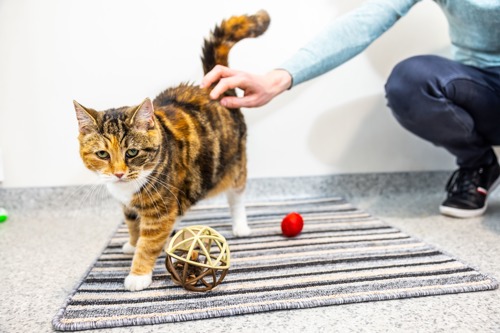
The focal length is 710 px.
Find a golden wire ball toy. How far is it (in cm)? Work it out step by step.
Pixel: (198, 258)
Edge pixels: (198, 225), (198, 290)
Size in the image = 290 - 225 = 65 px
True size: about 8.2 cm
Distance from the camera = focal length * true size / size in the image = 710 * 8.2 / 65 = 89.6 cm
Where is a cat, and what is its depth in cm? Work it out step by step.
Pixel: (172, 152)
Edge pixels: (124, 284), (262, 10)
Size in the image = sqrt((262 - 124)^2 + (284 - 10)^2) = 307 px
True size: about 41.2 cm
Distance from the camera = focal length * true size / size in the image = 710 * 41.2 / 307 = 95.3 cm
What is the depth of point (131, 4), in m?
1.24
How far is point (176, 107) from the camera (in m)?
1.01
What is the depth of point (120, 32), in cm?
124.9
